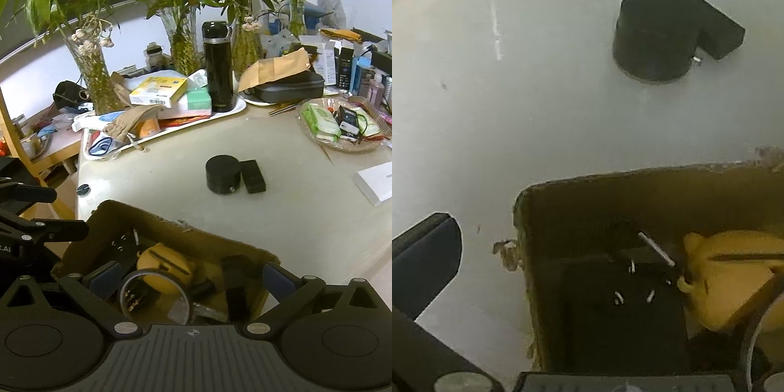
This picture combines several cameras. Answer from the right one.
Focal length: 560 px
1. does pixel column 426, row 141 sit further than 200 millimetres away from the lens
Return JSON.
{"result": true}
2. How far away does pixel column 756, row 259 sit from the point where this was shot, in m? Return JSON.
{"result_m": 0.253}
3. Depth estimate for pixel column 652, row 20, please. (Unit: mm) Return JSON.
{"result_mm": 346}
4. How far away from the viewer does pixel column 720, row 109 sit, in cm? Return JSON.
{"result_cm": 36.8}
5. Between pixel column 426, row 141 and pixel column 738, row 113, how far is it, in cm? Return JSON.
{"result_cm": 20.8}
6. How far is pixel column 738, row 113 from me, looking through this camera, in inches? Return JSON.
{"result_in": 14.5}
